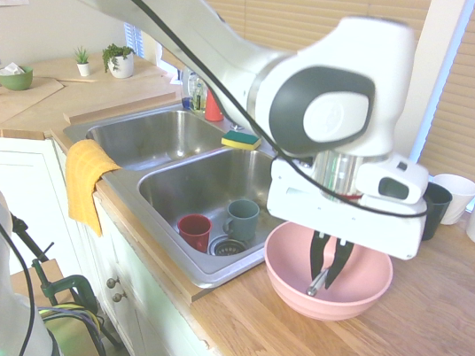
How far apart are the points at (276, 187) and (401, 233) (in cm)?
16.4
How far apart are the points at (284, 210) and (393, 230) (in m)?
0.140
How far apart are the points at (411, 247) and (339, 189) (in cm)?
10.6
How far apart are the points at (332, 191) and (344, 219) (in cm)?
4.2
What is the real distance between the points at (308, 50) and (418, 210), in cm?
20.8
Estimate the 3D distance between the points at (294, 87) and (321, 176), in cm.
13.8
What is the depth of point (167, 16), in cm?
33.7
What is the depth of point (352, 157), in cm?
38.1
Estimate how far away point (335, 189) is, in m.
0.406
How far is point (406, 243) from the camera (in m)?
0.404
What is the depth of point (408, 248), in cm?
40.4
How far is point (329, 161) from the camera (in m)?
0.398
